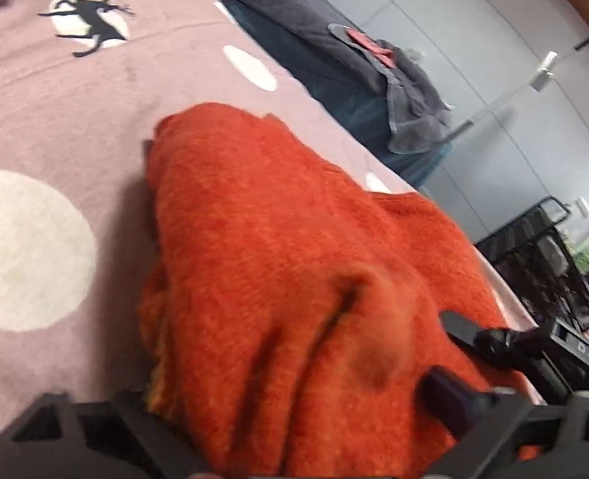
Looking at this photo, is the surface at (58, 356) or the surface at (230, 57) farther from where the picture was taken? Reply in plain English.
The surface at (230, 57) is the farther one.
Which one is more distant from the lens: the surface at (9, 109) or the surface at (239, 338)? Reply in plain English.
The surface at (9, 109) is more distant.
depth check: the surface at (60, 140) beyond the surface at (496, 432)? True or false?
True.
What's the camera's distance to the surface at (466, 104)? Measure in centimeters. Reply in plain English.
The surface at (466, 104) sits about 132.3cm away.
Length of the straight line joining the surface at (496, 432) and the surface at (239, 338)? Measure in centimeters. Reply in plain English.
It comes to 6.4cm.
